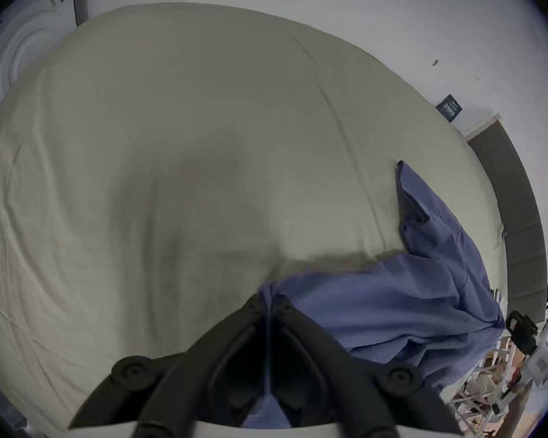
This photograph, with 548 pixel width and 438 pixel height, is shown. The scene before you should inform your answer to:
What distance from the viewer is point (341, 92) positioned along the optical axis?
0.259 m

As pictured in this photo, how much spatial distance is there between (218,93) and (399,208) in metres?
0.259

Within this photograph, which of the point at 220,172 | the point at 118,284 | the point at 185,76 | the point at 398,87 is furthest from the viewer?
the point at 398,87

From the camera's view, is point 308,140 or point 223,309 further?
point 308,140

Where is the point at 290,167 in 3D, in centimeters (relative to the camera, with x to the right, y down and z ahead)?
(1.6, -4.8, 17.3)

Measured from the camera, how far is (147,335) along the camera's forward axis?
99 millimetres

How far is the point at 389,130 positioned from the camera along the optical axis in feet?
0.891

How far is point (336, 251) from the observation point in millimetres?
164

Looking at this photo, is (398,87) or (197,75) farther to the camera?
(398,87)

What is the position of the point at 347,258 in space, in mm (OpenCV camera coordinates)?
(68, 37, 166)

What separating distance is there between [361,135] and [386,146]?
0.174 ft

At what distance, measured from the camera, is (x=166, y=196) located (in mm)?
130

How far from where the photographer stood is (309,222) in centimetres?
16.2

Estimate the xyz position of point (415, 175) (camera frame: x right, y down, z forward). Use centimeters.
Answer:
(21.2, -6.5, 23.1)

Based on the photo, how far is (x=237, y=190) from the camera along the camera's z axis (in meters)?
0.150

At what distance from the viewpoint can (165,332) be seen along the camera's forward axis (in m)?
0.104

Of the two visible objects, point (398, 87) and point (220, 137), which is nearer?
point (220, 137)

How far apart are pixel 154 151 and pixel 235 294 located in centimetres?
13.4

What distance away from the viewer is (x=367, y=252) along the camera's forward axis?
0.576 ft

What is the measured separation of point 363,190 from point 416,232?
97 mm

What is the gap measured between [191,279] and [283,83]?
0.836 ft

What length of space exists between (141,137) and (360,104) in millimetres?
322

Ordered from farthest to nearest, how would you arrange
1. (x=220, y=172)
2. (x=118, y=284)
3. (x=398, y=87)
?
(x=398, y=87), (x=220, y=172), (x=118, y=284)
